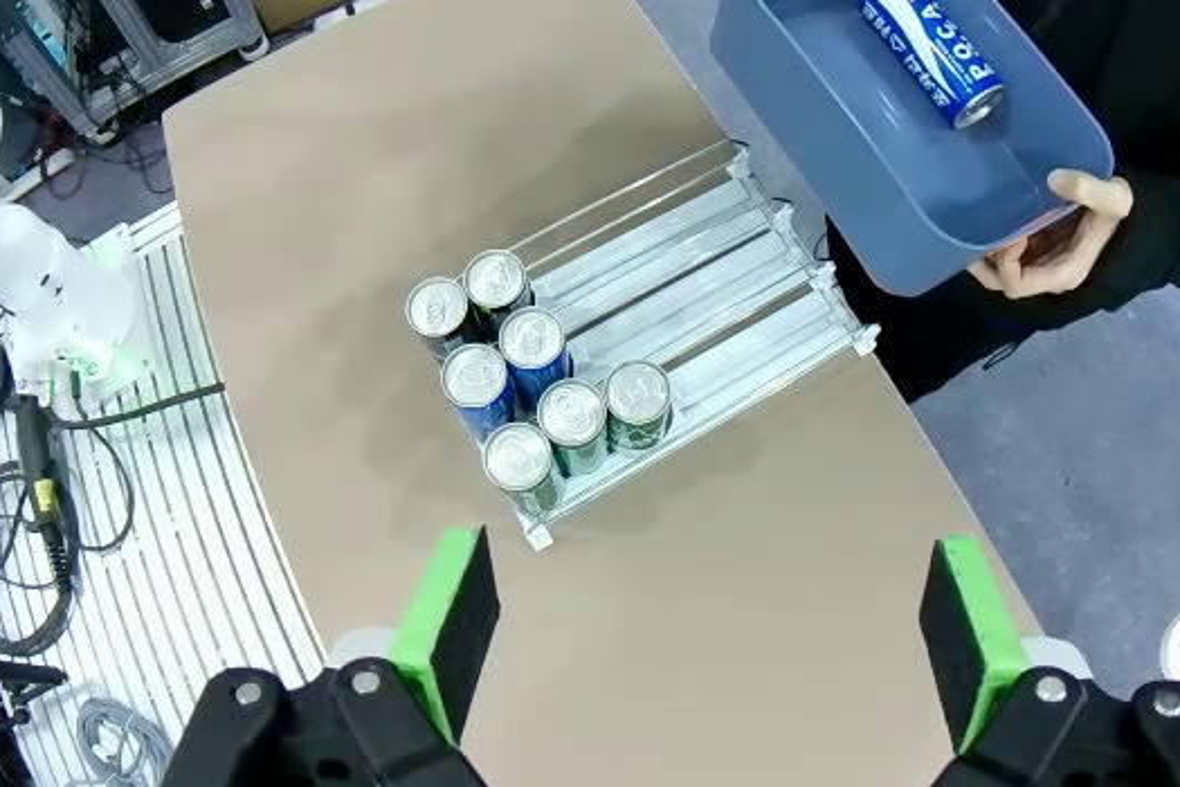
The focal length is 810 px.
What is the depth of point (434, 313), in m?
0.636
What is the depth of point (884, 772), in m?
0.643
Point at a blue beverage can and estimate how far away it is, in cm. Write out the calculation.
Position in the image: (533, 345)
Edge pixels: (519, 309), (548, 385)
Size in pixels = √((548 - 519)² + (385 - 309)²) = 81 px
Real size ≈ 6.4 cm
Depth = focal length · real size / size in pixels = 810 · 6.4 / 81 = 64.0 cm
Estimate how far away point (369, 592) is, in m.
0.670
